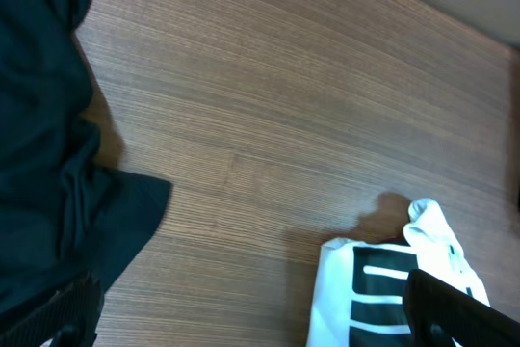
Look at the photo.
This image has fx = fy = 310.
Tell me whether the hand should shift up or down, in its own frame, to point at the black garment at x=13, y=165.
down
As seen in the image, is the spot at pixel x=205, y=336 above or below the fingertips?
below
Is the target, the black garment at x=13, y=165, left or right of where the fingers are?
left
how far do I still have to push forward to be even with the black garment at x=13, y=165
147 mm
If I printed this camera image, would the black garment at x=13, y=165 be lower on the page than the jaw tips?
no
